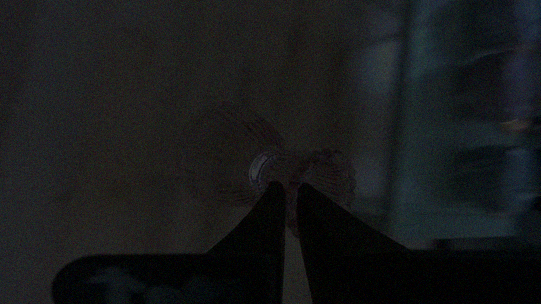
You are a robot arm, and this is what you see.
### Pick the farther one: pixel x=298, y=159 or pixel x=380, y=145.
Pixel x=380, y=145

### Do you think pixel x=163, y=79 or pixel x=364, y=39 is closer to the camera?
Pixel x=163, y=79

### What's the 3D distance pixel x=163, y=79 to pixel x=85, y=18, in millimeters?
76 millimeters

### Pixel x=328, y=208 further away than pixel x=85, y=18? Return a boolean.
False

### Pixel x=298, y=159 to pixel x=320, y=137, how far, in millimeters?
237 millimeters

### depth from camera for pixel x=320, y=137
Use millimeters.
346 millimeters

